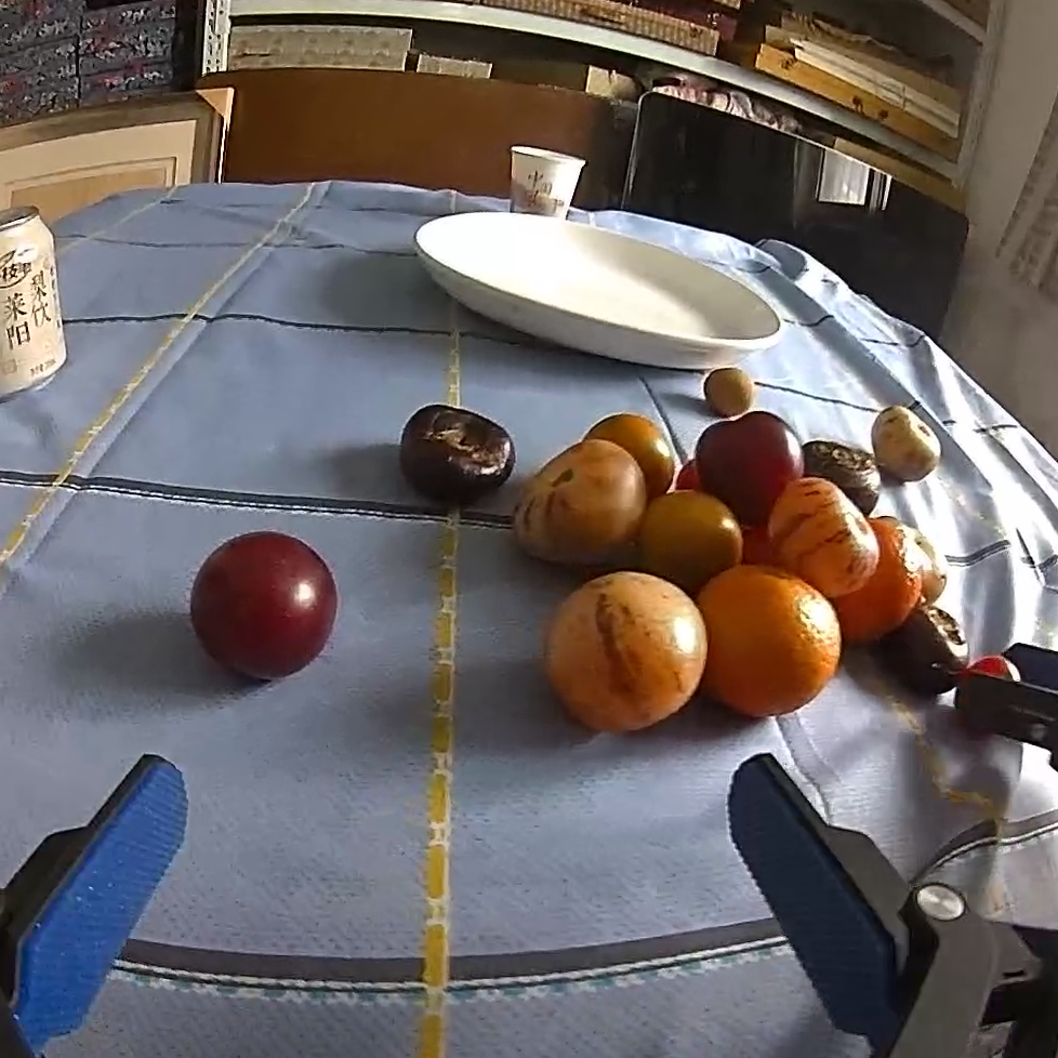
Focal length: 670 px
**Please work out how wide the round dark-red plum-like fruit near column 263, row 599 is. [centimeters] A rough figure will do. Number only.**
4

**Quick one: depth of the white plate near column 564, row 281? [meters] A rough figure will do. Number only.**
0.46

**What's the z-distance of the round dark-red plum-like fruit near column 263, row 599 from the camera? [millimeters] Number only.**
163

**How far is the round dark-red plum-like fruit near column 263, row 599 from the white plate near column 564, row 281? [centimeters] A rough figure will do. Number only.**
40

